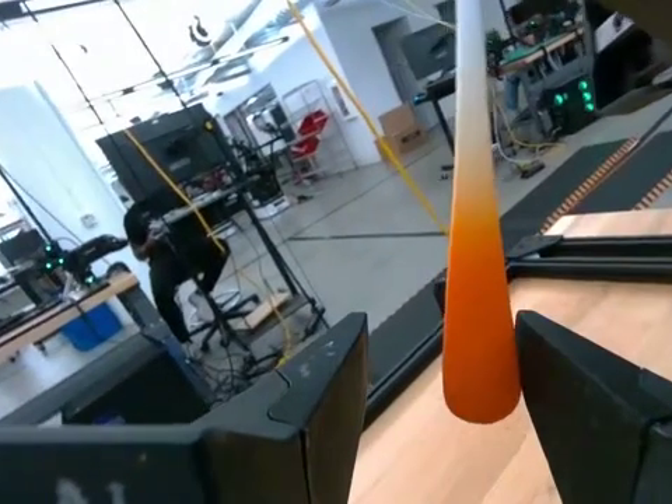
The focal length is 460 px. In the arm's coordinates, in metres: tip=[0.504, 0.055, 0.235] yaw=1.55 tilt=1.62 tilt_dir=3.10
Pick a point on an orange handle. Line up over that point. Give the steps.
Orange handle: at (483, 336)
Going straight down, the gripper lands: below the picture
Gap right in the picture ~ 0.010 m
Gap up in the picture ~ -0.009 m, ignoring height (the point only appears above the landing spot because of the viewpoint)
Picture right, in the arm's axes = (cos(yaw), sin(yaw)) = (cos(1.55), sin(1.55)) = (0.021, 1.000)
Picture up, in the arm's axes = (-sin(yaw), cos(yaw)) = (-1.000, 0.021)
Move = gap right * picture right + gap up * picture up = 0.010 * (0.021, 1.000) + (-0.009) * (-1.000, 0.021) = (0.009, 0.010) m
New position = tip + move = (0.504, 0.055) + (0.009, 0.010) = (0.513, 0.065) m
Distance to move = sqrt(0.009**2 + 0.010**2) = 0.013 m
Lined up already (within 0.02 m)? 0.013 < 0.02, so yes
